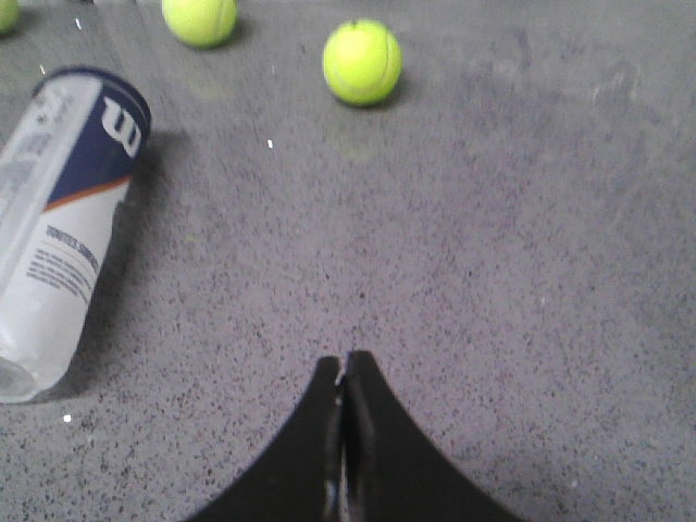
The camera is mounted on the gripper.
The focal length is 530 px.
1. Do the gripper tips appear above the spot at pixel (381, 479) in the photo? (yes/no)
yes
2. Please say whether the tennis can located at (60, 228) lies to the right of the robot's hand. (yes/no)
no
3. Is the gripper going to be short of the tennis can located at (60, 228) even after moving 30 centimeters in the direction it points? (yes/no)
no
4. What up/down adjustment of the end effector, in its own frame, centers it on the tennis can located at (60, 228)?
down 2.2 centimeters
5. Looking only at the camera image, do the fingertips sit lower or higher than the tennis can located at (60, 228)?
lower
